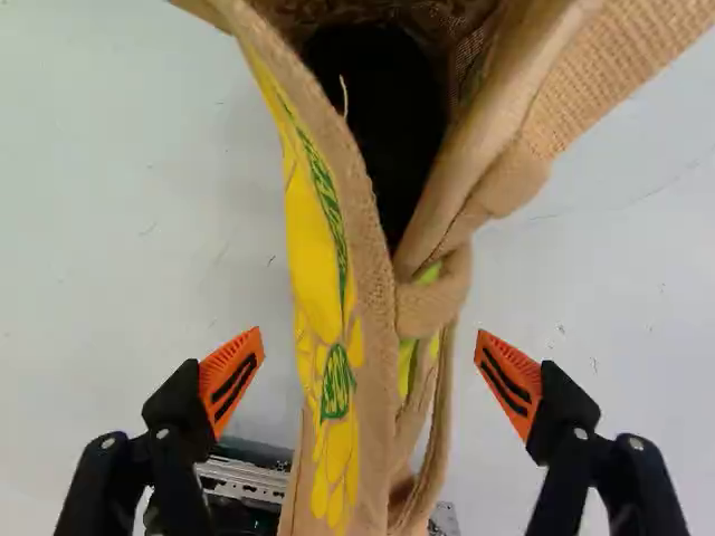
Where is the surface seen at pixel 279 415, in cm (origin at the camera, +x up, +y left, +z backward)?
(-25.2, 16.2, -48.8)

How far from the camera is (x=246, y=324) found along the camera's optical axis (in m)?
0.422

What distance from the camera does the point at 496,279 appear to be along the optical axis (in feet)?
1.294

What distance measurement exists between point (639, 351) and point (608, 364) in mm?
54

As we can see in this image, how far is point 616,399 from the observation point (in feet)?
1.560

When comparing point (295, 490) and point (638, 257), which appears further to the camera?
point (638, 257)

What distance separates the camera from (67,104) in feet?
1.031

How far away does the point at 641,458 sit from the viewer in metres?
0.092

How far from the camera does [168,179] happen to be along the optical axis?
346mm

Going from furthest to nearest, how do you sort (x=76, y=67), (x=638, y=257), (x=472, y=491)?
(x=472, y=491)
(x=638, y=257)
(x=76, y=67)

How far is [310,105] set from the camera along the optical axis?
0.276 feet

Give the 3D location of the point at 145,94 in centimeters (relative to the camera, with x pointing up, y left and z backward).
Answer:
(22.2, 26.7, -31.2)

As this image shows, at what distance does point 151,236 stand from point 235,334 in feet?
0.606

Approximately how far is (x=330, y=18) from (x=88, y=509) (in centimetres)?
36.0

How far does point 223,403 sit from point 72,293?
0.479 metres

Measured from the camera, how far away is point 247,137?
0.329m

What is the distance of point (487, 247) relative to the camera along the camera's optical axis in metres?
0.377

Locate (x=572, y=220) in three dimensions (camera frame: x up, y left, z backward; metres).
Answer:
(0.080, -0.281, -0.364)

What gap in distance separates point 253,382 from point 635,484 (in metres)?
0.488

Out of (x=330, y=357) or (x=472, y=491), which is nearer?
(x=330, y=357)

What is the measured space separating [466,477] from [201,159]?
73.0 centimetres

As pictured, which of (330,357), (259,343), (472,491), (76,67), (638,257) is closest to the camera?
(259,343)

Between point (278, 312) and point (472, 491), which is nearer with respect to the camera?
point (278, 312)
